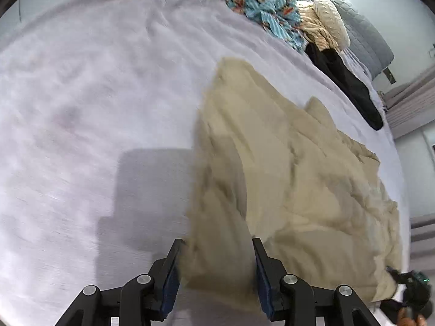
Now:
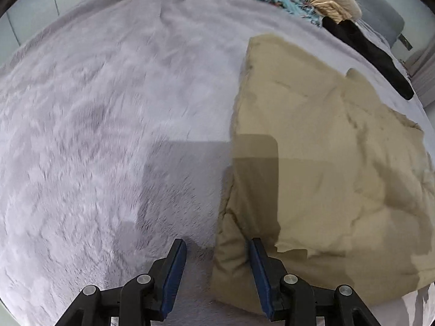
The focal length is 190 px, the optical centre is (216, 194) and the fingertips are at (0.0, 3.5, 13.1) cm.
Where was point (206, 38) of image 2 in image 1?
[180, 54]
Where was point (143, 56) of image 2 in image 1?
[122, 64]
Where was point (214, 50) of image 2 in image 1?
[183, 67]
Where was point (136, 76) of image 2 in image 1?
[110, 84]
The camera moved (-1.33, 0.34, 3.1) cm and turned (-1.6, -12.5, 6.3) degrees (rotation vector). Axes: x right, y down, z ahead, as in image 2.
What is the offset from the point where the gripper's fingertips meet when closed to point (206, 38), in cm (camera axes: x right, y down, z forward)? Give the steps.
Match in image 1: (180, 54)
Lens distortion: too large to triangulate
Depth ≈ 19.5 cm
Right of the camera ≈ -1.4 cm
Down from the camera ≈ -21.4 cm
Offset = (right, down, depth) − fingertips = (-1.4, -21.4, 19.5) − (0.0, 3.5, 13.1) = (-1.4, -24.9, 6.4) cm
Is that point where the fingertips would close? no
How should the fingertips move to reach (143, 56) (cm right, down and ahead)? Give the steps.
Match in image 1: (122, 64)
Lens distortion: too large to triangulate
Depth ≈ 17.0 cm
Right of the camera ≈ -8.7 cm
Down from the camera ≈ -16.6 cm
Offset = (right, down, depth) − fingertips = (-8.7, -16.6, 17.0) − (0.0, 3.5, 13.1) = (-8.7, -20.1, 3.9) cm
Is that point where the fingertips would close? no
